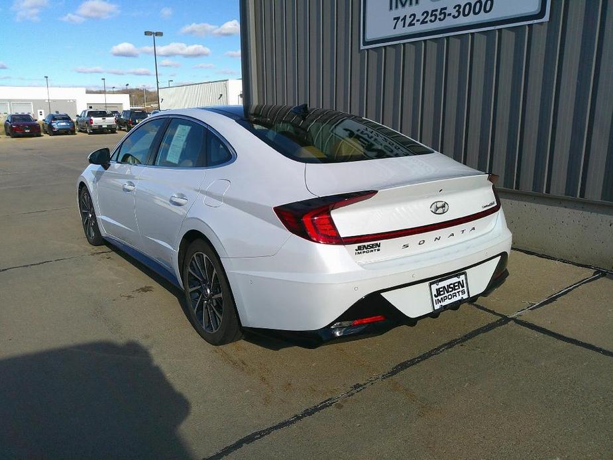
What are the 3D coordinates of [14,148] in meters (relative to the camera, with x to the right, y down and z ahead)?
(-14.12, -3.92, 24.59)

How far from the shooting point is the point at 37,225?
7.18 m

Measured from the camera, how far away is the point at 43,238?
6430mm

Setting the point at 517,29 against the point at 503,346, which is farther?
the point at 517,29

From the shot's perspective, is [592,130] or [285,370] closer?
[285,370]

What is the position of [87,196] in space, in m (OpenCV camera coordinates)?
(-2.50, -0.38, 5.80)

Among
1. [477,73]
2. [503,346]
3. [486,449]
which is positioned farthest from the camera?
[477,73]

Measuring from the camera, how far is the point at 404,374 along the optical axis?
3062 millimetres

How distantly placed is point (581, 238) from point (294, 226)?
351cm

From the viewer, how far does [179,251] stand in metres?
3.61

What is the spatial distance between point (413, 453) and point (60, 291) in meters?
3.46

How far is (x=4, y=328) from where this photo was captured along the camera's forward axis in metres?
3.77

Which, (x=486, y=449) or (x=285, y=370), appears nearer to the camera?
(x=486, y=449)

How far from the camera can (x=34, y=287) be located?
4.64 meters

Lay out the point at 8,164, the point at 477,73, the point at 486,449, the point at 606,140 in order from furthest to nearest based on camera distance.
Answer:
the point at 8,164, the point at 477,73, the point at 606,140, the point at 486,449

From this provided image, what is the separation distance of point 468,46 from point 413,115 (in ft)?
3.41

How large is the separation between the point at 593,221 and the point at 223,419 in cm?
393

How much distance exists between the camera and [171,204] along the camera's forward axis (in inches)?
144

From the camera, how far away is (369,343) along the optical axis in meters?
3.46

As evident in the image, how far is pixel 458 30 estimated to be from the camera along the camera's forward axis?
5605 millimetres

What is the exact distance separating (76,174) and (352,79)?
8905 millimetres

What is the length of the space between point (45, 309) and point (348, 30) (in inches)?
205

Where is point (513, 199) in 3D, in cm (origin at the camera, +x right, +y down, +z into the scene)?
(221, -33, 543)
